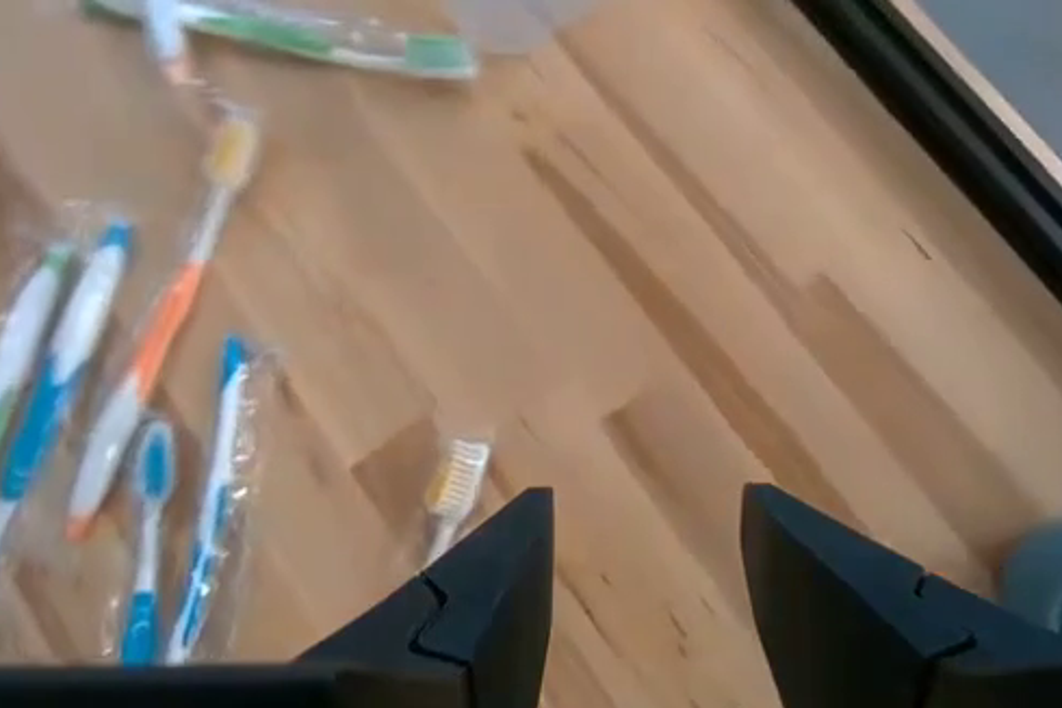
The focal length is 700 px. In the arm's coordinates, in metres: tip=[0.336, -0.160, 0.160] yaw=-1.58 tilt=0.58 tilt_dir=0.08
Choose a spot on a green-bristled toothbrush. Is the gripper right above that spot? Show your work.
Green-bristled toothbrush: pixel (358, 44)
Spot straight below the gripper: (644, 530)
Offset right in the picture ≈ -0.123 m
Offset up in the picture ≈ 0.209 m
Picture right, in the arm's axes = (cos(yaw), sin(yaw)) = (cos(-1.58), sin(-1.58)) = (-0.009, -1.000)
Picture up, in the arm's axes = (-sin(yaw), cos(yaw)) = (1.000, -0.009)
Move = offset right × picture right + offset up × picture up = -0.123 × (-0.009, -1.000) + 0.209 × (1.000, -0.009) = (0.210, 0.121) m
Goal = tip + move = (0.336, -0.160) + (0.210, 0.121) = (0.546, -0.039) m
Length of the move = √(0.210² + 0.121²) = 0.242 m
Lined up (within 0.02 m)? 0.242 ≥ 0.02, so no
